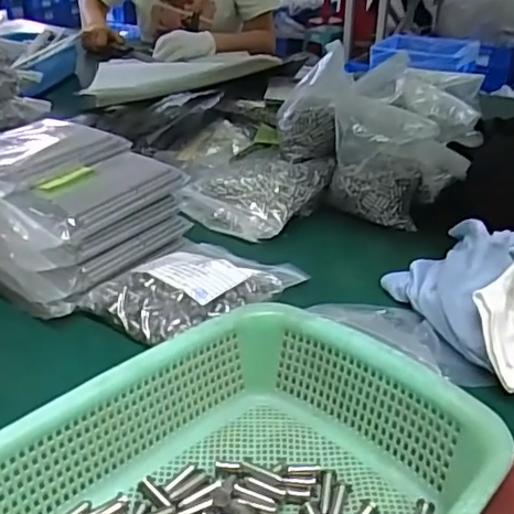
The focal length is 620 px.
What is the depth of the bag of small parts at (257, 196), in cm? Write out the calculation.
Edge pixels: (183, 189), (324, 189)
True span ~ 17.8 cm
Apparent span = 324 - 183 = 141 px
Distance = focal length * true span / apparent span = 620 * 17.8 / 141 = 78.3 cm
